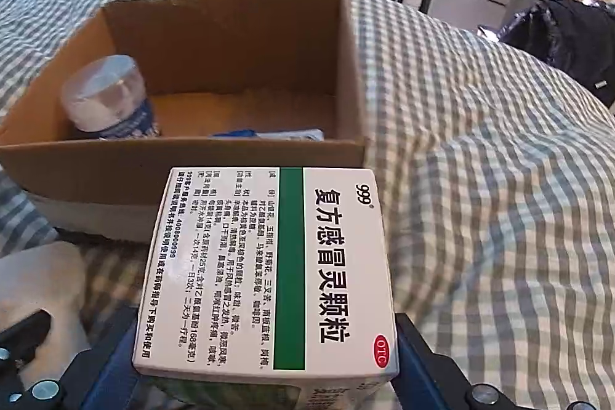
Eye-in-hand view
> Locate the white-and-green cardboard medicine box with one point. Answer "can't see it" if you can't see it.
266,275
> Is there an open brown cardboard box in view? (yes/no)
Yes
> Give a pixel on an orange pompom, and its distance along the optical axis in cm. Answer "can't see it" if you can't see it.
can't see it
